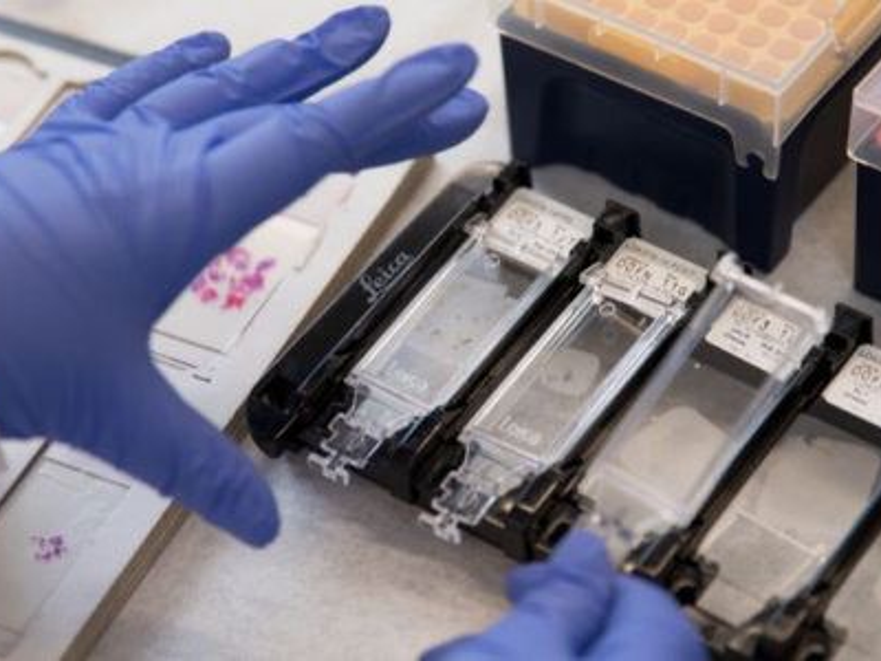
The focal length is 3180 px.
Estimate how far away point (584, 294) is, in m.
0.716
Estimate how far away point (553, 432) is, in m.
0.694
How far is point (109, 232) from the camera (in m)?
0.628
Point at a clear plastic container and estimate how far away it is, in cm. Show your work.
Pixel: (699, 408)
Endpoints: (606, 534), (782, 294)
Apparent span = √((782 − 606)² + (534 − 294)²) = 298 px
Actual span ≈ 6.5 cm
Depth = focal length × actual span ÷ apparent span = 3180 × 6.5 ÷ 298 = 69.4 cm
